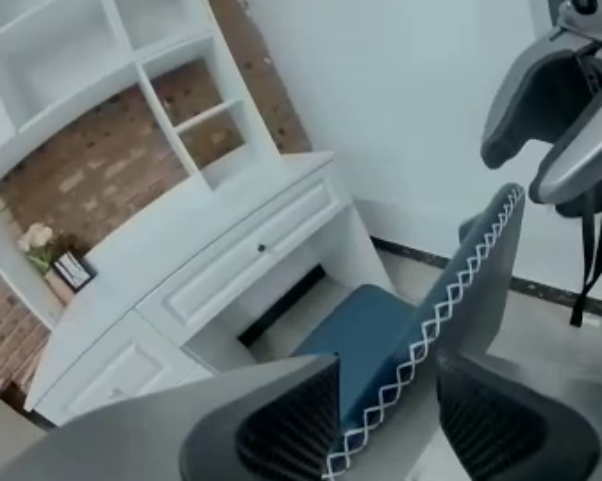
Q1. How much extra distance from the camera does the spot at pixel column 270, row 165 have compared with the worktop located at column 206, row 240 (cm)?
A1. My estimate is 30 cm.

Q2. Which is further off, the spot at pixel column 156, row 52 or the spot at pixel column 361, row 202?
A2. The spot at pixel column 361, row 202.

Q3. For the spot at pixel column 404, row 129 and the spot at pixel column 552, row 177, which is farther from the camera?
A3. The spot at pixel column 404, row 129 is deeper.

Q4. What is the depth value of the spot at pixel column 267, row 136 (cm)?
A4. Approximately 98 cm.

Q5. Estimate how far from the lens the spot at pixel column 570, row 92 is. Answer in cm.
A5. Looks like 11 cm.

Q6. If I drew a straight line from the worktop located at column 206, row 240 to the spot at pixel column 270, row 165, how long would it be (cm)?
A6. Somewhere around 40 cm.

